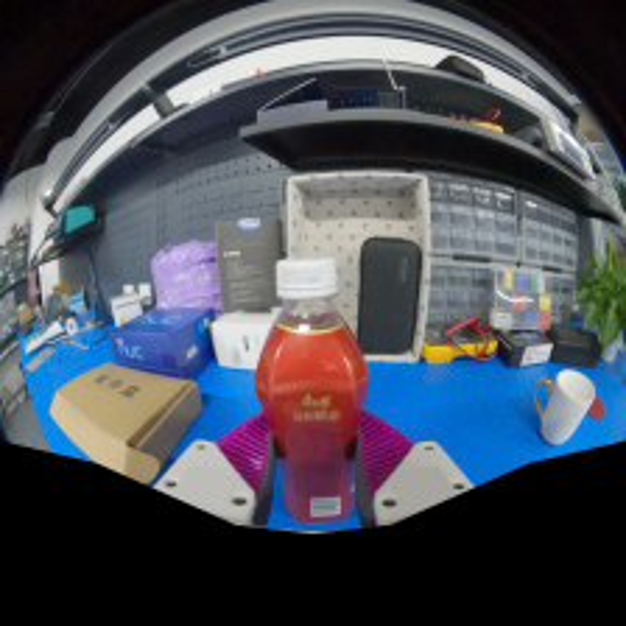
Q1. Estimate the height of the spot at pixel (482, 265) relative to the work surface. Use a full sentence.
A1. Relative to the work surface, the height of the spot at pixel (482, 265) is 7.5 inches.

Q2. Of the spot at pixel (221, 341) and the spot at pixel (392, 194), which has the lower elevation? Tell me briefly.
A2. The one that's lower is the spot at pixel (221, 341).

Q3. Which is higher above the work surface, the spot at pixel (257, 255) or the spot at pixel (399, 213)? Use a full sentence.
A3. Of the spot at pixel (257, 255) and the spot at pixel (399, 213), the spot at pixel (399, 213) is higher.

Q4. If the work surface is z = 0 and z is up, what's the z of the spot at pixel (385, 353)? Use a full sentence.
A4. Measured up from the work surface, the spot at pixel (385, 353) is at 0.8 inches.

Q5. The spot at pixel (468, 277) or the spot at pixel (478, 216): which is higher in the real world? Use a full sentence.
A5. Of the spot at pixel (468, 277) and the spot at pixel (478, 216), the spot at pixel (478, 216) is higher.

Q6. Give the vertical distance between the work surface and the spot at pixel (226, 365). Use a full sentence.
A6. Relative to the work surface, the height of the spot at pixel (226, 365) is 0.0 inches.

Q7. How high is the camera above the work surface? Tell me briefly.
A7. The camera is 9.2 inches above the work surface.

